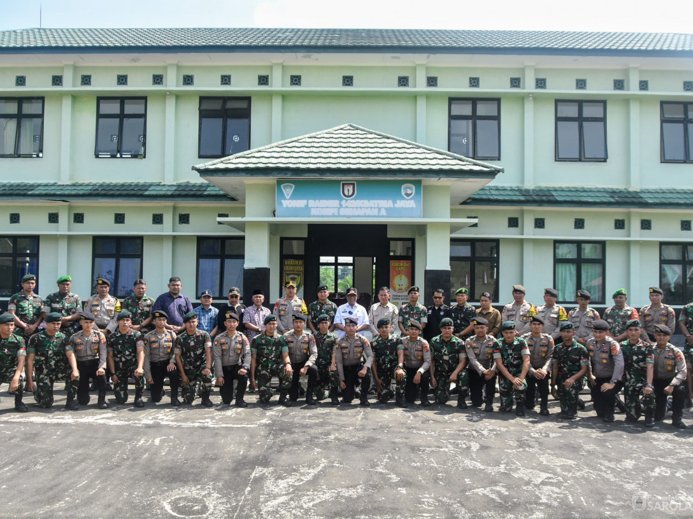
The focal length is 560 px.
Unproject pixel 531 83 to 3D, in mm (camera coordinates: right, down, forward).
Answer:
(4767, -4554, 14509)

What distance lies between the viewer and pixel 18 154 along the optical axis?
14.9m

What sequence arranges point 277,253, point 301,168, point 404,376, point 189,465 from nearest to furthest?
1. point 189,465
2. point 404,376
3. point 301,168
4. point 277,253

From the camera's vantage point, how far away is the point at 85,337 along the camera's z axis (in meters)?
8.35

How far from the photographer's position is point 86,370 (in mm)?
8237

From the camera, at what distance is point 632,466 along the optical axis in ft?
18.7

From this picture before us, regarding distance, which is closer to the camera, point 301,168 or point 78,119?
point 301,168

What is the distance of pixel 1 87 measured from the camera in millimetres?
14852

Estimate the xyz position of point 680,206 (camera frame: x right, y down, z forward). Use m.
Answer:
(8.14, -1.30, 13.73)

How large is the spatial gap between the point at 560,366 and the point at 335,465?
432cm

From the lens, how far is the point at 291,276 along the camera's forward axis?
1381cm

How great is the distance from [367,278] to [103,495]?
31.7 ft

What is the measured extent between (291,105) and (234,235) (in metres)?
3.76

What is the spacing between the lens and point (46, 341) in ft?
26.6

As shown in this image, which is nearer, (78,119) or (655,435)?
(655,435)

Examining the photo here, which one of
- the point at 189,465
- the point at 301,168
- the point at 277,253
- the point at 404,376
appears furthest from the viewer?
the point at 277,253

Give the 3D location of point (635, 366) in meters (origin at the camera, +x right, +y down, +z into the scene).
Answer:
(4.09, 1.52, 7.97)

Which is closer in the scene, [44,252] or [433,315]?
[433,315]

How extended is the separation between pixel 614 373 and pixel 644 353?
525 millimetres

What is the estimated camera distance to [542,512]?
4.54 m

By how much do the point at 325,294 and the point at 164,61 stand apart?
8.91 m

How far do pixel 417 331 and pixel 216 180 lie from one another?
4982mm

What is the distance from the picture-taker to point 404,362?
28.4ft
